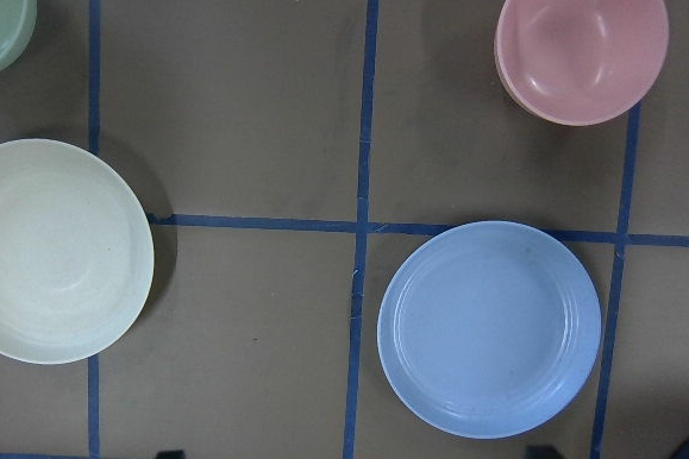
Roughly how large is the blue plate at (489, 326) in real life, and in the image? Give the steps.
True size ≈ 20.1 cm
Opposite edges: (410, 408), (568, 250)
Size in pixels = √((568 − 410)² + (408 − 250)²) = 223 px
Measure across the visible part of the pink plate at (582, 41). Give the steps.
True size ≈ 13.6 cm
Opposite edges: (495, 51), (665, 51)
Size in pixels = 665 − 495 = 170 px
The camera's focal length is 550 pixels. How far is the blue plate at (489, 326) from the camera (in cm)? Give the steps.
Distance = focal length × true size ÷ size in pixels = 550 × 20.1 ÷ 223 = 49.6 cm
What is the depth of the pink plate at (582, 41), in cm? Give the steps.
Distance = focal length × true size ÷ size in pixels = 550 × 13.6 ÷ 170 = 44.0 cm
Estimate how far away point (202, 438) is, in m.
0.538
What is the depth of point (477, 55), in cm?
49.1
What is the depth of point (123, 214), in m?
0.499
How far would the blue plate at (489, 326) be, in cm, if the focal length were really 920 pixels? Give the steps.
Distance = focal length × true size ÷ size in pixels = 920 × 20.1 ÷ 223 = 82.9 cm
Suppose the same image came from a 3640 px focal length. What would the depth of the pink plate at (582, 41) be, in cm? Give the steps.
Distance = focal length × true size ÷ size in pixels = 3640 × 13.6 ÷ 170 = 291.2 cm
